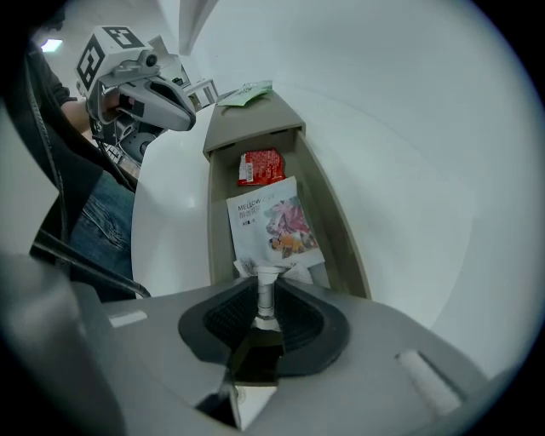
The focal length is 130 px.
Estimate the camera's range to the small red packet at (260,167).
16.2cm
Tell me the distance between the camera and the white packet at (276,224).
12.8cm
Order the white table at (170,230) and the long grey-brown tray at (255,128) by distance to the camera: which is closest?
the long grey-brown tray
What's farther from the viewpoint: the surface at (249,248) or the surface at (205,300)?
the surface at (249,248)
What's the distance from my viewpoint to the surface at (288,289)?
8.2cm
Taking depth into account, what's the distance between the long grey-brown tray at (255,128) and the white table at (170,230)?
19.6cm
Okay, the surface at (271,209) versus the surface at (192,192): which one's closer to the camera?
the surface at (271,209)
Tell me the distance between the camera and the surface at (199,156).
23.9cm
